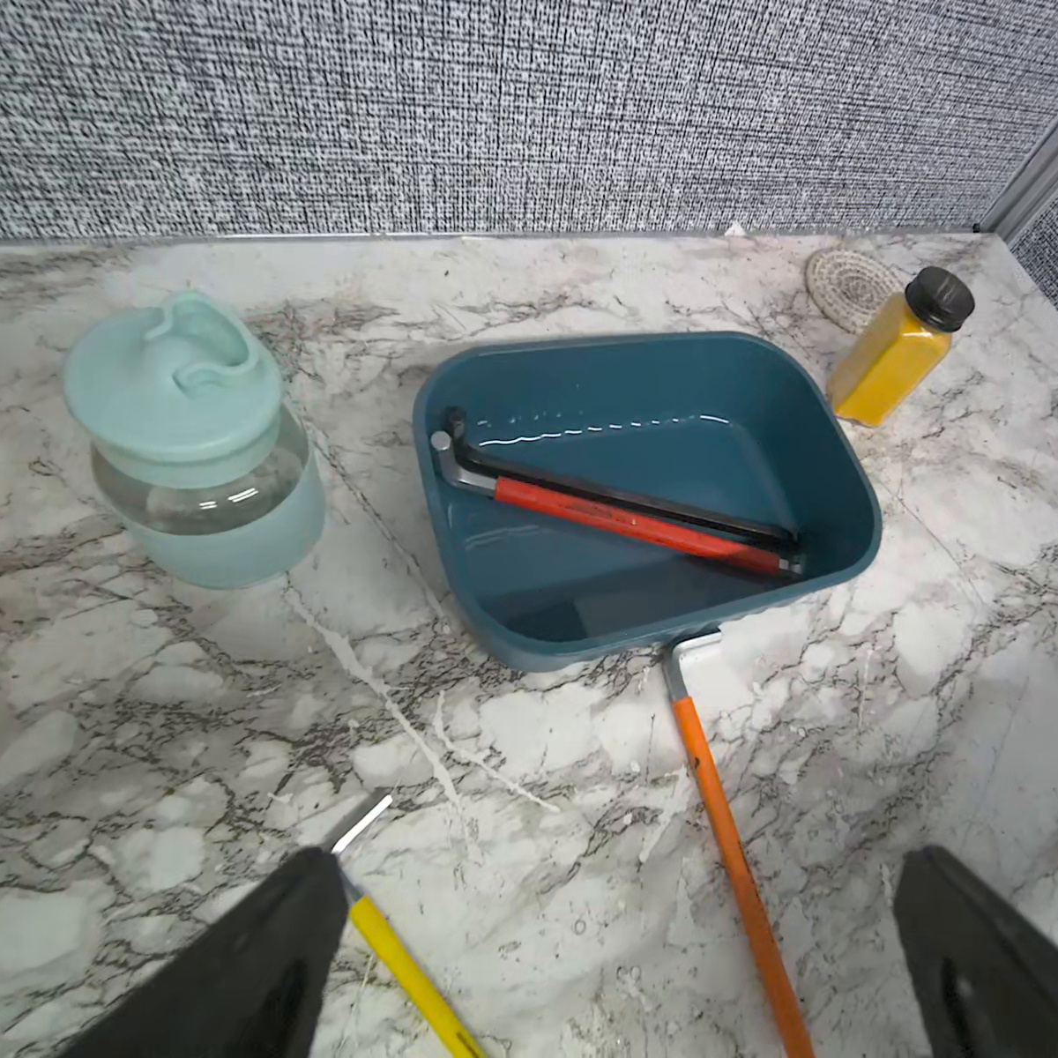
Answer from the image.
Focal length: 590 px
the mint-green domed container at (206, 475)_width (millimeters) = 75
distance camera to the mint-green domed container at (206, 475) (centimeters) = 21.9
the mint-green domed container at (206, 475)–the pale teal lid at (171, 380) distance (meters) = 0.033
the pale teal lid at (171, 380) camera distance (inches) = 8.2
